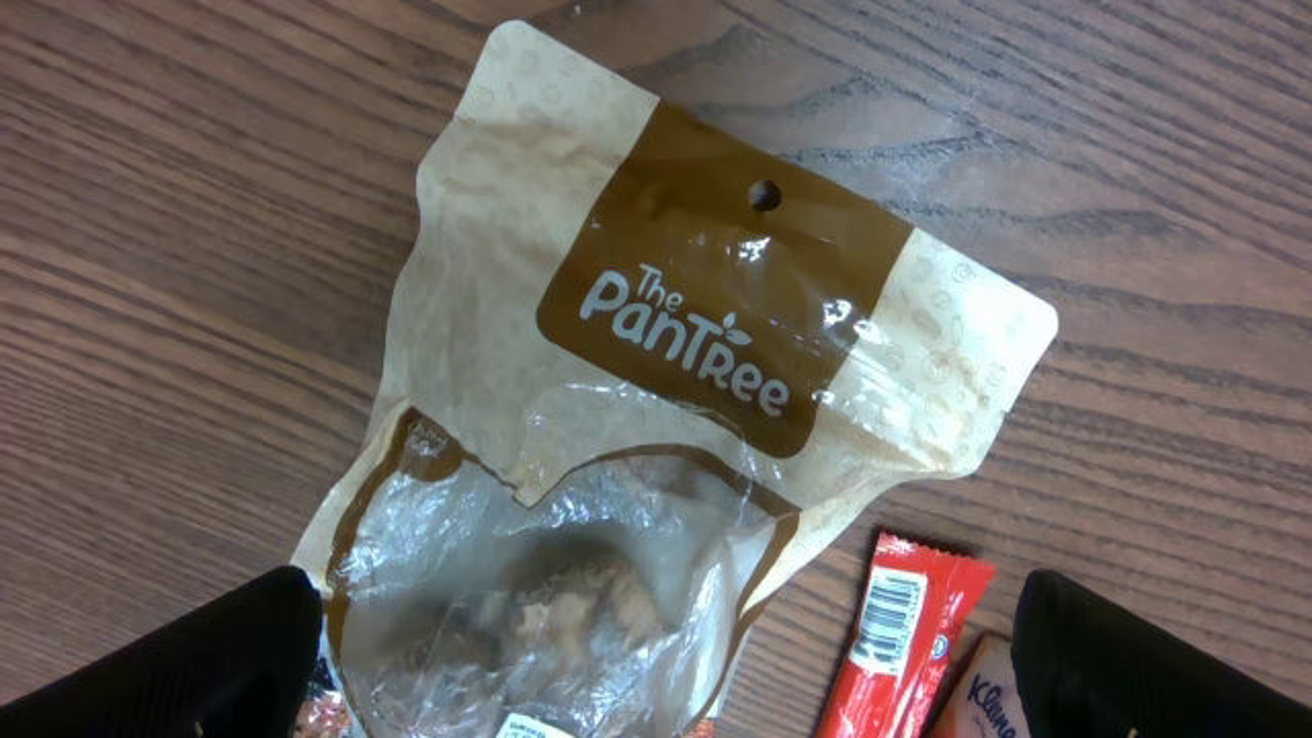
Panning which way, right or left, would be a mistake if you want the printed barcode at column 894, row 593 centred in the shot?
Left.
Where, left or right, would the printed barcode be in a left-right mirrored copy of the picture?
Left.
